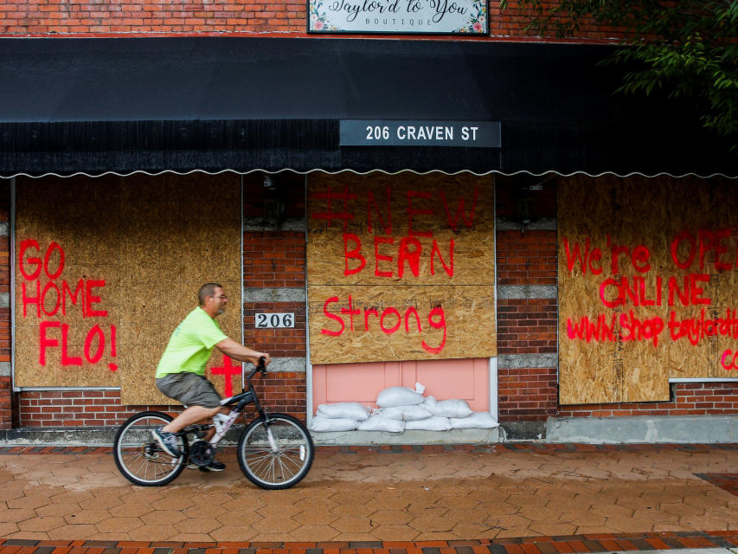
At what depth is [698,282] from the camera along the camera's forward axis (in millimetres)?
7016

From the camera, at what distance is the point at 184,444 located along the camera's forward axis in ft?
17.7

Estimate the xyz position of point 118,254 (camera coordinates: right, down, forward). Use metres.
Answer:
(-2.83, -0.26, 6.68)

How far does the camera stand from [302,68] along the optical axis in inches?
245

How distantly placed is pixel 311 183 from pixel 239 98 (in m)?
1.32

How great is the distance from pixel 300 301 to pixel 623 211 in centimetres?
395

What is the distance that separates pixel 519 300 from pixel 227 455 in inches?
147

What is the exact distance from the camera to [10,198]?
661 centimetres

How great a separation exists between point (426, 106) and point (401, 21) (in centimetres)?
174

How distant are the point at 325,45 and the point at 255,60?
84 cm

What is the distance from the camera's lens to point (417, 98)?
5.91 meters

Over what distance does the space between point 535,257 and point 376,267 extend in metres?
1.88

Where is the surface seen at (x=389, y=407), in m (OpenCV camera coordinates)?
(0.24, 1.49, 6.74)

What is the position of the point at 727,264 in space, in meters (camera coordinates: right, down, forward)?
(4.29, -0.15, 7.01)

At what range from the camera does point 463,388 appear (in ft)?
23.0

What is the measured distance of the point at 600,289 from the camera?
6943 mm

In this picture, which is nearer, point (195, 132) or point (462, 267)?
point (195, 132)

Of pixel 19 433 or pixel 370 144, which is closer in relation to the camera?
pixel 370 144

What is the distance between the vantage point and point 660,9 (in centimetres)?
583

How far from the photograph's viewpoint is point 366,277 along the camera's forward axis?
6.78 meters

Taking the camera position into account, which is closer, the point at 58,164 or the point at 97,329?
the point at 58,164
